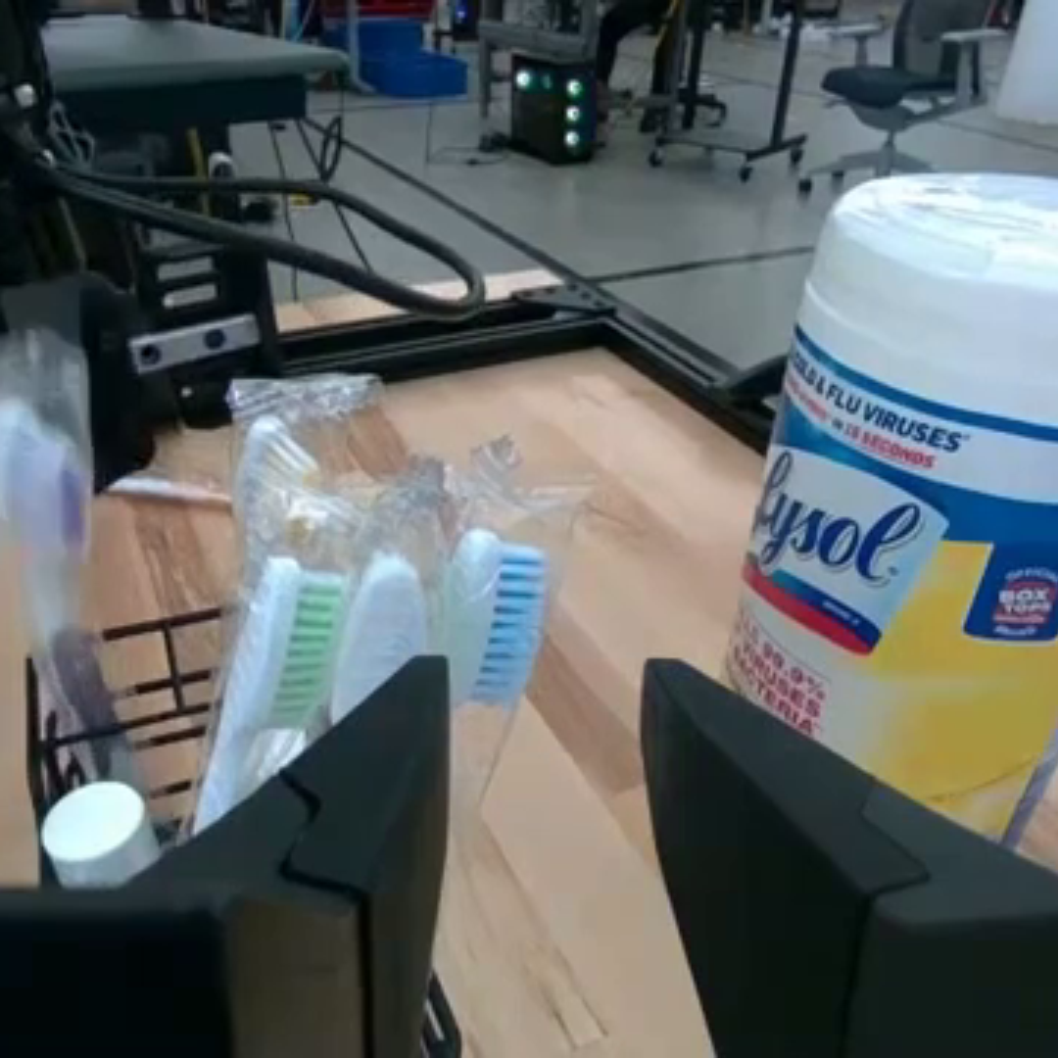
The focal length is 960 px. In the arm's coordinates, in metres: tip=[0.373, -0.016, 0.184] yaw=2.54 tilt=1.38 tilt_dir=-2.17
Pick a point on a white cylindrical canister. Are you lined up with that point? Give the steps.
White cylindrical canister: at (1000, 530)
Spot straight below the gripper: below the picture
Offset right in the picture: about 0.119 m
Offset up in the picture: about 0.111 m
Picture right, in the arm's axes = (cos(yaw), sin(yaw)) = (cos(2.54), sin(2.54)) = (-0.824, 0.566)
Picture up, in the arm's axes = (-sin(yaw), cos(yaw)) = (-0.566, -0.824)
Move = offset right * picture right + offset up * picture up = 0.119 * (-0.824, 0.566) + 0.111 * (-0.566, -0.824) = (-0.161, -0.024) m
New position = tip + move = (0.373, -0.016) + (-0.161, -0.024) = (0.212, -0.040) m
Length of the move = sqrt((-0.161)^2 + (-0.024)^2) = 0.163 m
Lined up (within 0.02 m)? 0.163 >= 0.02, so no
